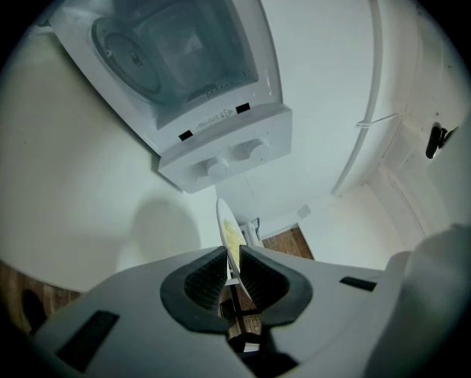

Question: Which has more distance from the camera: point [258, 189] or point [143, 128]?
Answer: point [258, 189]

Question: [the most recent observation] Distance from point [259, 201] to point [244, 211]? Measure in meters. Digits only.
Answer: 0.232

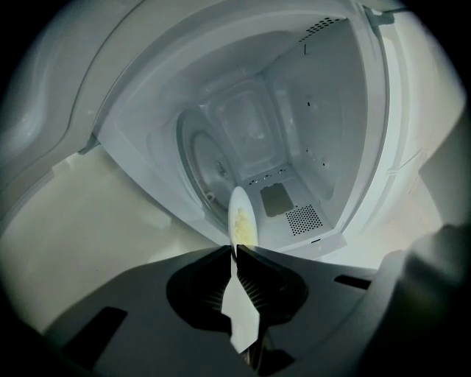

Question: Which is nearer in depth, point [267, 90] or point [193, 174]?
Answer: point [193, 174]

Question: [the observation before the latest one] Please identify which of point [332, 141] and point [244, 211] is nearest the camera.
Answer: point [332, 141]

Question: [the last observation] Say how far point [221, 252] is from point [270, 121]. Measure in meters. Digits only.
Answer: 0.328

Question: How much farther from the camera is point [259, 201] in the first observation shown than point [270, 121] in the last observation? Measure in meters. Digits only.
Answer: 0.945

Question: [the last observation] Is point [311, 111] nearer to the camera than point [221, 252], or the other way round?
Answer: point [221, 252]

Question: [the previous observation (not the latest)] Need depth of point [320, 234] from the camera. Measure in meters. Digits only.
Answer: 1.481

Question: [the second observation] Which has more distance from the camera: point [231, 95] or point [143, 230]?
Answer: point [231, 95]

